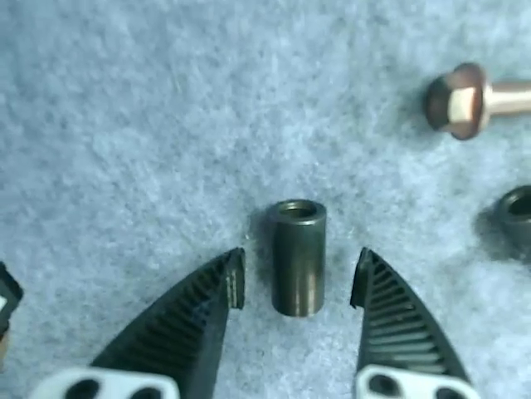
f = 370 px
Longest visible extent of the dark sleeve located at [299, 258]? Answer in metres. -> 0.036 metres
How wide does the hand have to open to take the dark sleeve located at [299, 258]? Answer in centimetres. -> 1.6 centimetres
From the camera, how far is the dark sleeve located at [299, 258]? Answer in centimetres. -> 11.0 centimetres
